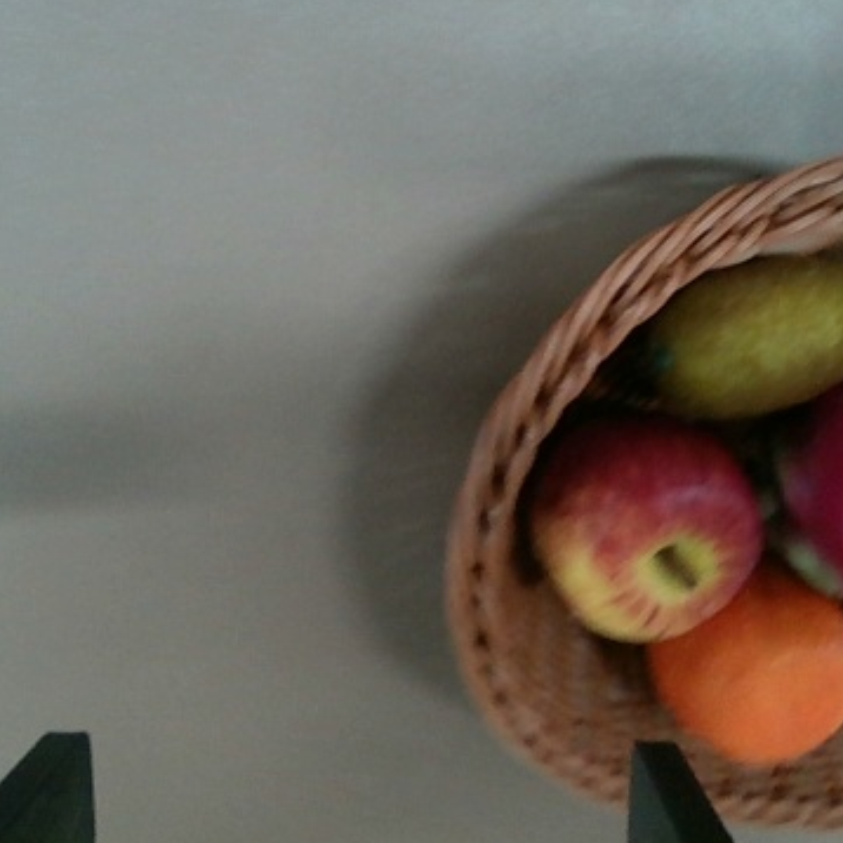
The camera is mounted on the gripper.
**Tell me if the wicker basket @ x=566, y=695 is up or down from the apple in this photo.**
Down

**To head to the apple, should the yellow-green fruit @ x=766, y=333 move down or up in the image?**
Down

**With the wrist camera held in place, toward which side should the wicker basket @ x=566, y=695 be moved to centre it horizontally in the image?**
Left

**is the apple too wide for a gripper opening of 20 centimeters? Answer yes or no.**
No

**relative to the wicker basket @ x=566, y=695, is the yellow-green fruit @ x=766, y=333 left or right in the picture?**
Right

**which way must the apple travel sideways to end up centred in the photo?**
Left

